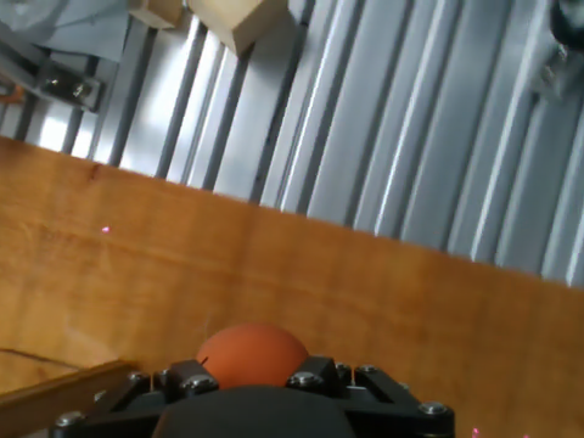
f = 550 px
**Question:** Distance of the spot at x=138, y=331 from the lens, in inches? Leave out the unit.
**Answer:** 17.4

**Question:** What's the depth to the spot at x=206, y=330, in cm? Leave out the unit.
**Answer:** 44.4

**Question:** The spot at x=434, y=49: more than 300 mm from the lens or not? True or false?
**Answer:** true

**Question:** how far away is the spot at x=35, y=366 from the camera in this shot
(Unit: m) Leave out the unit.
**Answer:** 0.436

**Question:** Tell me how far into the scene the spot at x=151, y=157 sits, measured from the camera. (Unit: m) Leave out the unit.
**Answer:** 0.447

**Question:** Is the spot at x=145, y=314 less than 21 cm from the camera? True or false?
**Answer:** false

